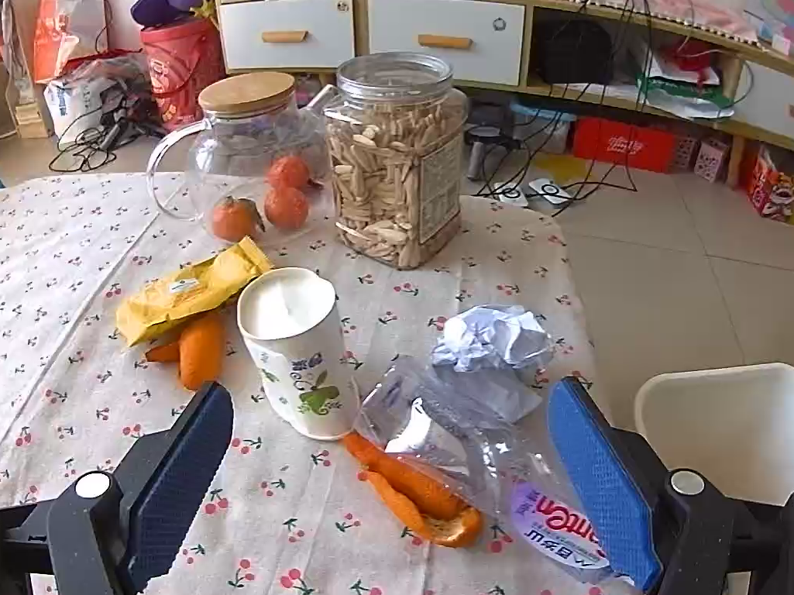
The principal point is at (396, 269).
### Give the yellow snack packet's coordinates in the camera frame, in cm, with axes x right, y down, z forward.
-14.0, 1.6, 34.8

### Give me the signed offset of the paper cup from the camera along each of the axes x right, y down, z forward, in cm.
-5.4, 2.5, 24.2

